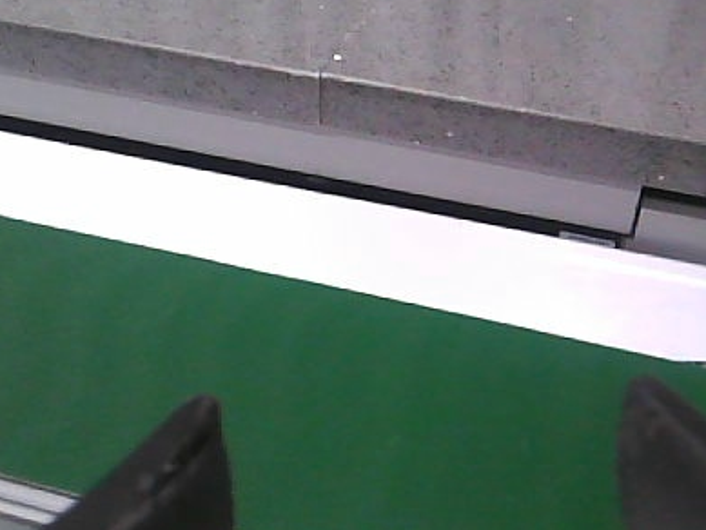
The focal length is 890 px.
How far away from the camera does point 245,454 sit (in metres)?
0.371

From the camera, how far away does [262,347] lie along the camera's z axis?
418mm

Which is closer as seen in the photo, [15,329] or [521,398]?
[521,398]

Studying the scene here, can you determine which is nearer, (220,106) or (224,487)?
(224,487)

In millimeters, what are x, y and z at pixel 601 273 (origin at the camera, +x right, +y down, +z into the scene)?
(164, 6, 583)

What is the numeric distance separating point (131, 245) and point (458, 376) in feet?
0.611

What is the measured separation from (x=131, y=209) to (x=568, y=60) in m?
0.320

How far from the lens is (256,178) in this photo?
26.13 inches

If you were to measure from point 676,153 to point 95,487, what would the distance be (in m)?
0.514

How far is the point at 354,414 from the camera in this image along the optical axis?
38.7 centimetres

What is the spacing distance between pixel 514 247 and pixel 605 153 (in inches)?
3.52

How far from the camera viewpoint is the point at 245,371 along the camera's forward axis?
15.98 inches

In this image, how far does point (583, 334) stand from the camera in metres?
0.532

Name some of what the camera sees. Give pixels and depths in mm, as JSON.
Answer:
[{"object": "belt", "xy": [294, 378], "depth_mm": 404}]

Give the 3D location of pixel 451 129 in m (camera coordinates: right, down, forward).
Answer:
(0.064, -0.089, 0.580)

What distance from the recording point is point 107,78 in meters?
0.634

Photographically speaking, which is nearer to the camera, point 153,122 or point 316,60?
point 316,60

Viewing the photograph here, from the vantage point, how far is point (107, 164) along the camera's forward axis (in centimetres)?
65.7
